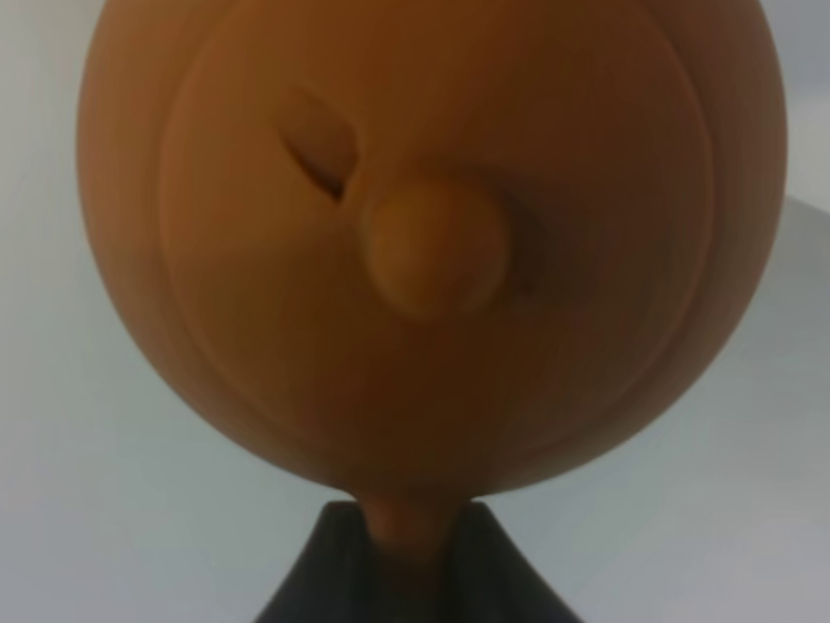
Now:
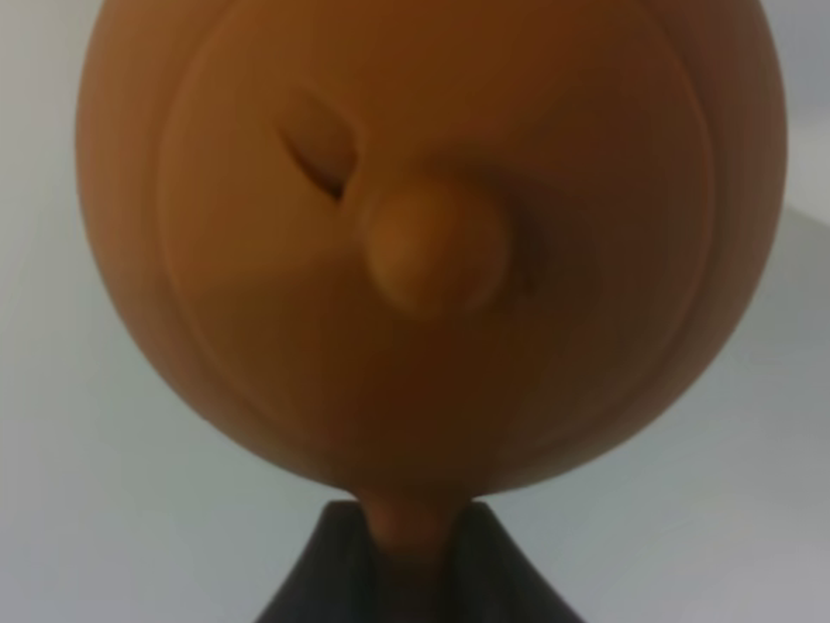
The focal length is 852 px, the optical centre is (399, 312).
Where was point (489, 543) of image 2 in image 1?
on the gripper
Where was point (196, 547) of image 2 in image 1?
[170, 546]
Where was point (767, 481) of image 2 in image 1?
[739, 453]
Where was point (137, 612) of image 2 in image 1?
[114, 614]
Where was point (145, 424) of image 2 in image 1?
[110, 425]
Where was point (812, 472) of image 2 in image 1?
[783, 442]
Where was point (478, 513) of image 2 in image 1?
on the gripper
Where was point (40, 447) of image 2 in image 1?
[4, 453]
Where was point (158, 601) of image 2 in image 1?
[135, 601]
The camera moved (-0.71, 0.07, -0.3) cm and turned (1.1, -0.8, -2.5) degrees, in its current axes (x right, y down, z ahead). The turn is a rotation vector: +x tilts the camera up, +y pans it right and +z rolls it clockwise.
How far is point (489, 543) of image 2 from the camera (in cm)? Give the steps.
Same point in image 1: it moves with the camera, so can't triangulate
Depth: about 10.2 cm
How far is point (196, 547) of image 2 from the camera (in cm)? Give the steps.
Same point in image 1: (170, 546)
Lens distortion: small
Without the rotation = (170, 546) rotated by (-1.1, 0.8, 2.5) degrees = (171, 553)
Disparity in x = 171 - 196 = -25 px
Pixels from centre = 171 - 399 = -228 px
Depth = (focal length * move right - pixels from centre * move ahead) / disparity = (852 * (-0.71) - (-228) * (-0.3)) / (-25) = (-604.92 - 68.4) / (-25) = -673.32 / (-25) = 26.9 cm
